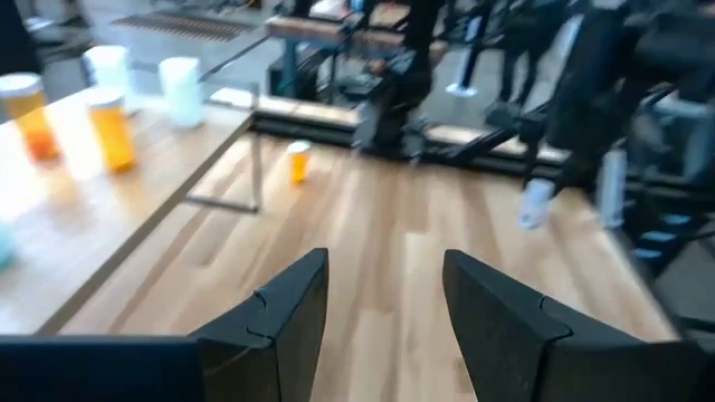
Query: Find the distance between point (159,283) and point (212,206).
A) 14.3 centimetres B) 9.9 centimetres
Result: A
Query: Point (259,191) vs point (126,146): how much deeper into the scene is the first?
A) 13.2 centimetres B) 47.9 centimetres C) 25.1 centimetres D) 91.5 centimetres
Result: C
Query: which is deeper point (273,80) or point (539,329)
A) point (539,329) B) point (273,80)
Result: B
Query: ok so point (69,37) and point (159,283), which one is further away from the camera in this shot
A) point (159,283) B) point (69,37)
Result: B
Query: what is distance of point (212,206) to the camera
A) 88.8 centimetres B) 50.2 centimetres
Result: B
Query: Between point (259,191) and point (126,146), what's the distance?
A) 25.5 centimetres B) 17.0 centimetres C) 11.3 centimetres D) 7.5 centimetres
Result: A
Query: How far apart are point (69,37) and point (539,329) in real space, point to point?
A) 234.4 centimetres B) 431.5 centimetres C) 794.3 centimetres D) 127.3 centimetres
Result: B
